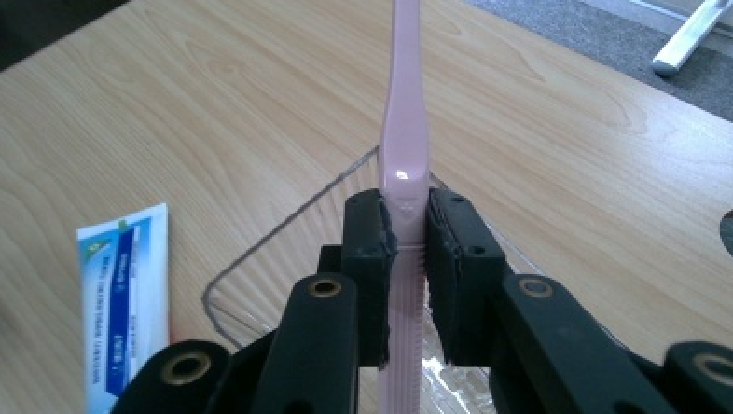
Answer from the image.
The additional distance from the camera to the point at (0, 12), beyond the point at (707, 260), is 70.8 cm.
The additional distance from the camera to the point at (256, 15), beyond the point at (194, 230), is 10.9 cm.
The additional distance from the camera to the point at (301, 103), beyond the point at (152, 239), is 6.9 cm.
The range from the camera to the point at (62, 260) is 26.8 cm.
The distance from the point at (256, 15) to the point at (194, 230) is 22.6 cm.
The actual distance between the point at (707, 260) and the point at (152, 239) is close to 34.0 cm.
